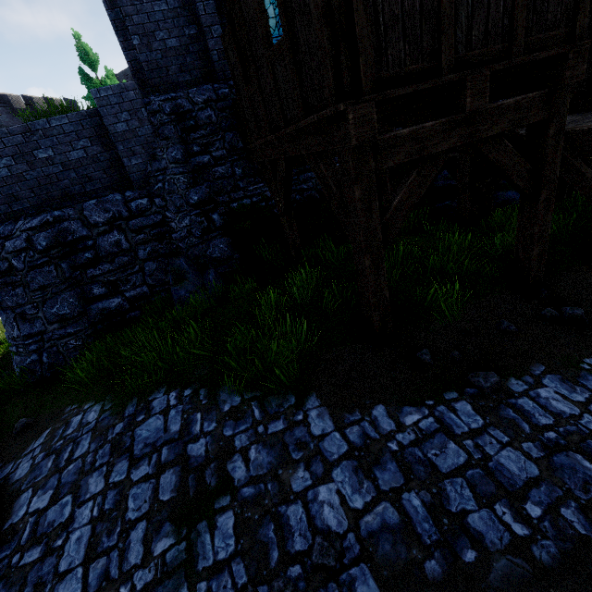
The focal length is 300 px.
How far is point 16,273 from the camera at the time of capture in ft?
22.6

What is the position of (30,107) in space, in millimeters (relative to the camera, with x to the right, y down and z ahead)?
(-28356, -20141, 31672)

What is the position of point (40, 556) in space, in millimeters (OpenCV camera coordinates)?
(-2621, 2668, 3033)

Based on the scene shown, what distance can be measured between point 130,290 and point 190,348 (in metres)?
4.25

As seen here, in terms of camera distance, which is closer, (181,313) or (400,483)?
(400,483)

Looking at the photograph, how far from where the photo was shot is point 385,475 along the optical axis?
112 inches

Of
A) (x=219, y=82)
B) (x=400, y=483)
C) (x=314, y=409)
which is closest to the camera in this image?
(x=400, y=483)

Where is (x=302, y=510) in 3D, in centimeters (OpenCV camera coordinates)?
(6, 199, 275)

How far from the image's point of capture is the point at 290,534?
8.62 feet

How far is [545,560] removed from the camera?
2211 millimetres

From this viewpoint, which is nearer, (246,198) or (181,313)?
(181,313)

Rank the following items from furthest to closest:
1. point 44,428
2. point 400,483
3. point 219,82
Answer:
1. point 219,82
2. point 44,428
3. point 400,483

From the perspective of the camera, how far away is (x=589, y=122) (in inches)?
224

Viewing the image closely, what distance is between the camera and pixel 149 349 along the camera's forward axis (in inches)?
227

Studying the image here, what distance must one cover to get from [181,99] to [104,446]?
8.18 meters

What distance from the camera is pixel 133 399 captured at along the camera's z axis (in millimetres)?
4453

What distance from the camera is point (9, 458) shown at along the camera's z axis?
473 centimetres

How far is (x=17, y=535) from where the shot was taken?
3.29m

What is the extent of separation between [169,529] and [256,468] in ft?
3.17

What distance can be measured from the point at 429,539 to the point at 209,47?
417 inches

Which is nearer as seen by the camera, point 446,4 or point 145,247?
point 446,4

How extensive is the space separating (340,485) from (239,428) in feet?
4.37

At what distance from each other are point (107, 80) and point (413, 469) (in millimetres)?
28932
